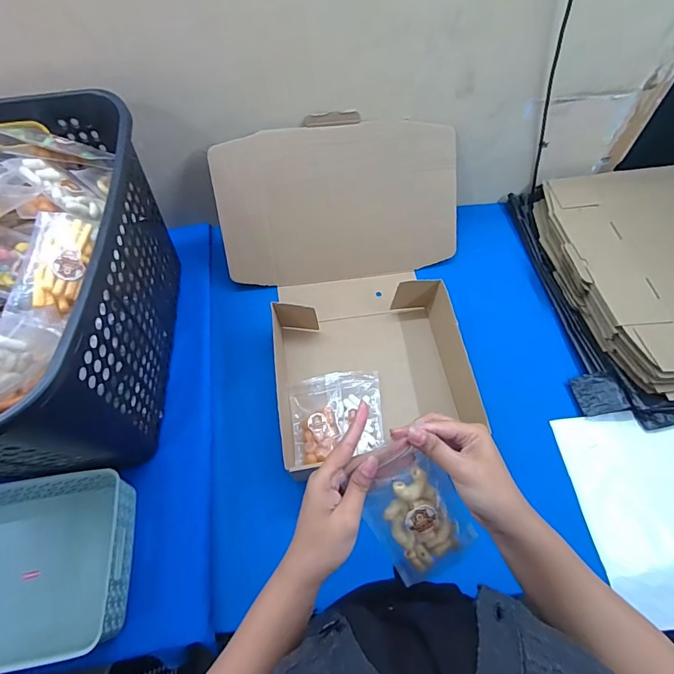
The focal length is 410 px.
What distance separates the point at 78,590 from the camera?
0.596 metres

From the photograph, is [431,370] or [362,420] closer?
[362,420]

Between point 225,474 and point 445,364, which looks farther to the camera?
point 445,364

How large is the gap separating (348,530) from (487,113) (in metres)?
0.795

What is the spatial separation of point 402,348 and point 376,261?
0.714ft

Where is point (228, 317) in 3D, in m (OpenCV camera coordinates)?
(-0.221, -0.040, 0.836)

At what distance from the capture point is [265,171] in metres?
0.797

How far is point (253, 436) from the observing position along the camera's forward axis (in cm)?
73.4

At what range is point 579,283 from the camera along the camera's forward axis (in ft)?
2.614

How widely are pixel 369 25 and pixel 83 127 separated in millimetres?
500

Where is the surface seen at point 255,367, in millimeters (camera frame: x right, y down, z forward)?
(-160, 59, 803)

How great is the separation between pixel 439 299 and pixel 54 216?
61.9 cm

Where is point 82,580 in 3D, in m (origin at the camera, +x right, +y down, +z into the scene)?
(-0.371, 0.355, 0.596)

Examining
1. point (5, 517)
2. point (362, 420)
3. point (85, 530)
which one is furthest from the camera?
point (5, 517)

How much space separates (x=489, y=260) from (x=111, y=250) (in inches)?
28.56

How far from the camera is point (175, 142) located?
78.7 cm

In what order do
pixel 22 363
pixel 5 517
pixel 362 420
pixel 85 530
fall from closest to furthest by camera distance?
pixel 362 420 < pixel 22 363 < pixel 85 530 < pixel 5 517

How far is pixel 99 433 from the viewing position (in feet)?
1.747

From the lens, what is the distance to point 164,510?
2.164 feet

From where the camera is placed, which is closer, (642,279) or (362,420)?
(362,420)

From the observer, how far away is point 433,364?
2.597ft

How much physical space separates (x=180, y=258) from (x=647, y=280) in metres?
0.942

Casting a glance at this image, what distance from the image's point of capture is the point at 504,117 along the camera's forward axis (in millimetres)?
803
